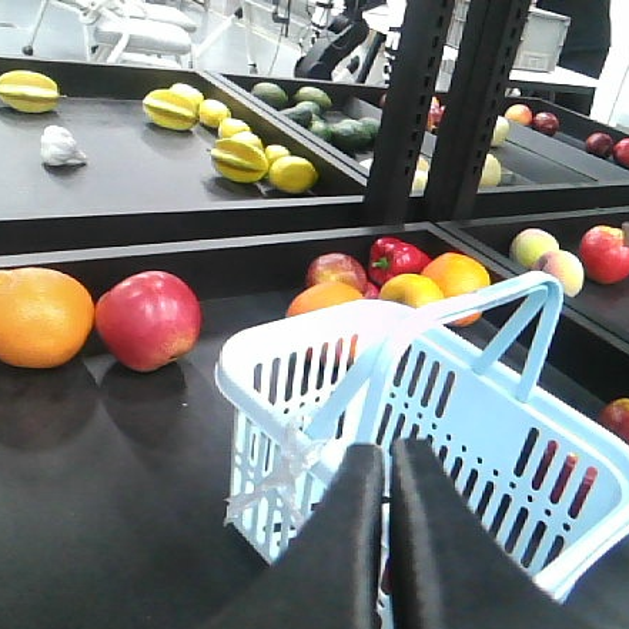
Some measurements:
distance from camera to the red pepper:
94.2cm
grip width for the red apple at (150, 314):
9.3cm
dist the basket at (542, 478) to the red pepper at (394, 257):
45.6cm
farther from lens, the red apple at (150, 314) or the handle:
the red apple
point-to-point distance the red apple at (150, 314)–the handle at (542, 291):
37.0cm
